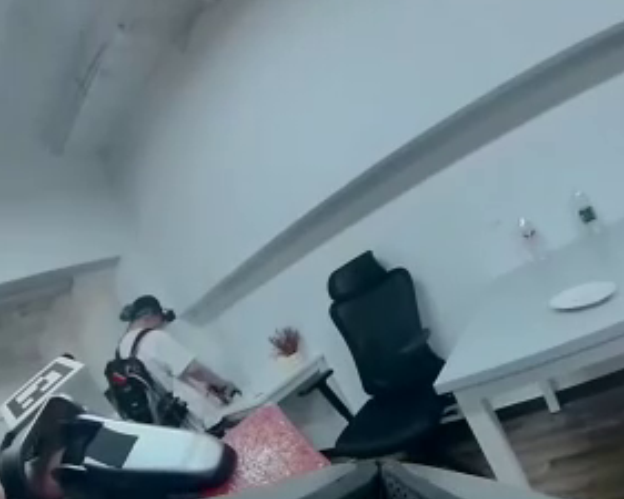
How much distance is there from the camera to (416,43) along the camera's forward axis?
1327 mm

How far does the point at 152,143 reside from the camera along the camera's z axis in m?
2.426

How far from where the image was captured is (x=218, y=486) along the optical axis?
136 mm

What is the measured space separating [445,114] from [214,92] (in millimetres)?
1396

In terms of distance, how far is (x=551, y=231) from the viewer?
3.995ft

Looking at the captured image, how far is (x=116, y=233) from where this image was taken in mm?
2585

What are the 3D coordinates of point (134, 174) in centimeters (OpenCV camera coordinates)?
(-140.1, -61.1, 261.1)

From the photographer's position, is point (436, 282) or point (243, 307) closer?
point (436, 282)

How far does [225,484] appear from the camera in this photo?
13.7 cm

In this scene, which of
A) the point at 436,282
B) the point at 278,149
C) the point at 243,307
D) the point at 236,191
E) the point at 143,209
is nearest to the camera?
the point at 436,282

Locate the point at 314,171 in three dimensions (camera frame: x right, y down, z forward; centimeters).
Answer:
(0.6, -38.7, 169.0)

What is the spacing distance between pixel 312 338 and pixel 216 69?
1.734 m

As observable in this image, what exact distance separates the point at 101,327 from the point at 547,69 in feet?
11.890

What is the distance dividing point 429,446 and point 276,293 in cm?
128.0

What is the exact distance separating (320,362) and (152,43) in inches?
92.87

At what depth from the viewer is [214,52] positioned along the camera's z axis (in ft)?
6.511

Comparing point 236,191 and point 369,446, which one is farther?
point 236,191

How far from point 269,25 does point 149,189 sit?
1.442 m

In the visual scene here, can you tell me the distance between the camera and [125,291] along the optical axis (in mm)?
2594

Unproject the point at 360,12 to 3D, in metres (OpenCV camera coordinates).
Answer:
(0.183, -1.126, 1.448)

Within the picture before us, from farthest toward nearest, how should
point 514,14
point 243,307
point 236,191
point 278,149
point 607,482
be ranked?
point 243,307 → point 236,191 → point 278,149 → point 514,14 → point 607,482

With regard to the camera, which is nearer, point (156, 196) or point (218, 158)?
point (218, 158)

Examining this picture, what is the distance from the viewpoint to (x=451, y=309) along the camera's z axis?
151.9 cm
